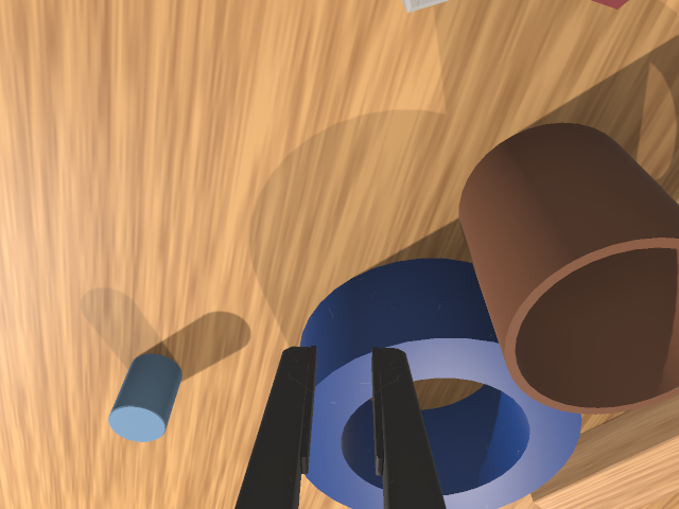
how much deeper in the frame is the cylinder @ (x=145, y=398) than the mug @ (x=556, y=229)
In cm, please. Digits only.
9.0
What depth would a depth sensor at the camera report for the spot at pixel (x=28, y=256)? In cm, please. Digits only.
23.3
In this image, which is closer: the spot at pixel (x=477, y=164) or the spot at pixel (x=607, y=431)?
spot at pixel (x=477, y=164)
What's the as-the-crow-flies distance from the spot at pixel (x=89, y=206) to the spot at pixel (x=28, y=256)? In cm, please. Digits only.
4.0
Order the spot at pixel (x=293, y=119) and the block @ (x=620, y=462) by distance to the camera: which is closest?
spot at pixel (x=293, y=119)
